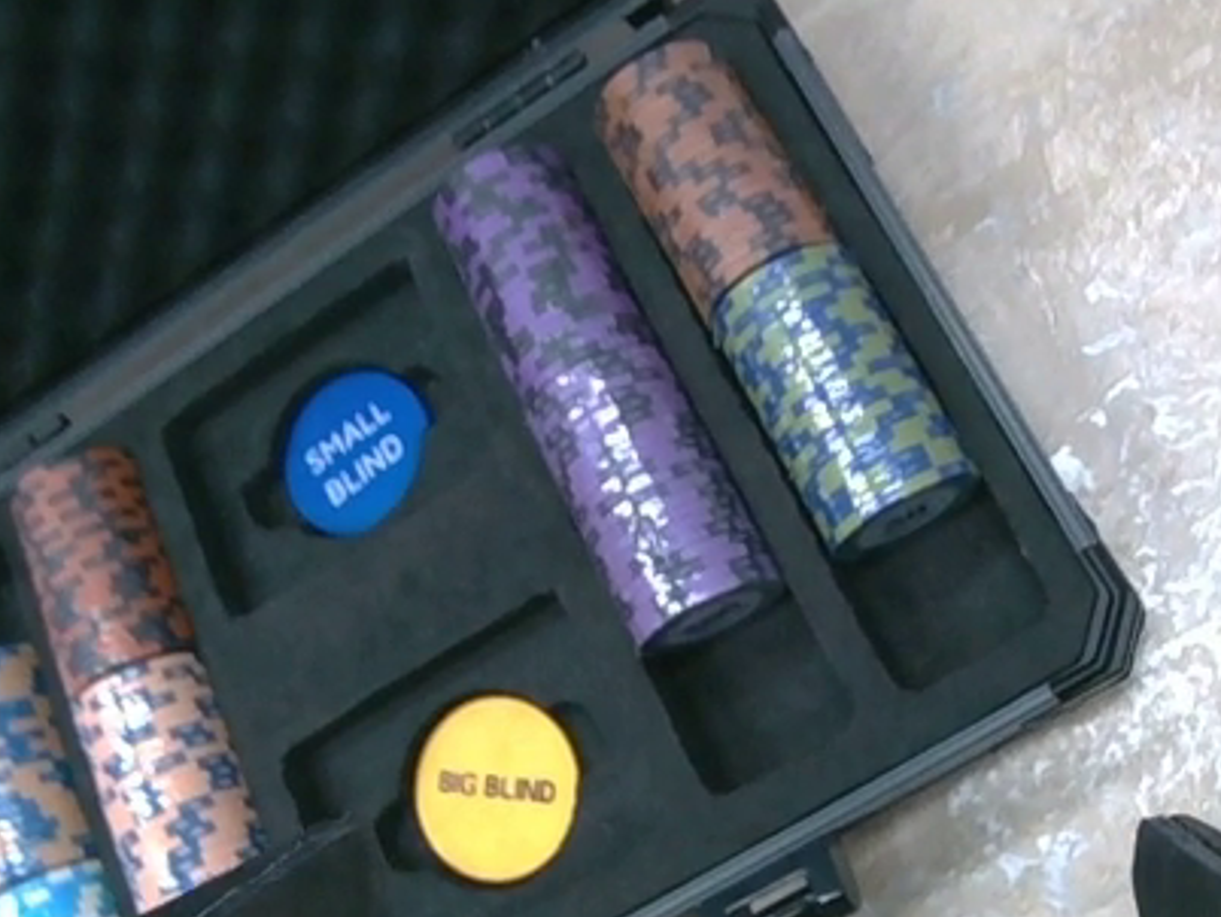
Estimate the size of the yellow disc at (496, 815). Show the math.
Actual span ≈ 4.8 cm
Endpoints: (496, 696), (496, 882)
Span in pixels = 882 - 696 = 186 px
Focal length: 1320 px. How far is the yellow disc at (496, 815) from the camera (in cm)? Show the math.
Distance = focal length · actual span / span in pixels = 1320 · 4.8 / 186 = 34.1 cm
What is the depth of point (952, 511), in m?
0.326
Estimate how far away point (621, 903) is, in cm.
31.3
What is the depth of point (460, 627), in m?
0.339
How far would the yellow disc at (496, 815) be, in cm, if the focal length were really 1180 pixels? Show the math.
Distance = focal length · actual span / span in pixels = 1180 · 4.8 / 186 = 30.5 cm
